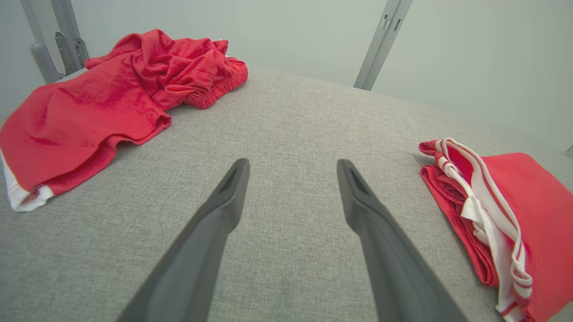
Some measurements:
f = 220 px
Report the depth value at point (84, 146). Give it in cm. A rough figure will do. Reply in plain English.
Around 17 cm.
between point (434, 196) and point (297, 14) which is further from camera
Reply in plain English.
Point (297, 14) is further.
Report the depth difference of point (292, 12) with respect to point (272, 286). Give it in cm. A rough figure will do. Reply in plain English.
Point (292, 12) is 44 cm farther back.
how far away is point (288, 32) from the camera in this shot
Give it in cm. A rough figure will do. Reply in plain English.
Roughly 63 cm.
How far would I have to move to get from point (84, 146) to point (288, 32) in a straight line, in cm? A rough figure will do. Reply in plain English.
~60 cm
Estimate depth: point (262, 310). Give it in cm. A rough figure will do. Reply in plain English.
14 cm from the camera.
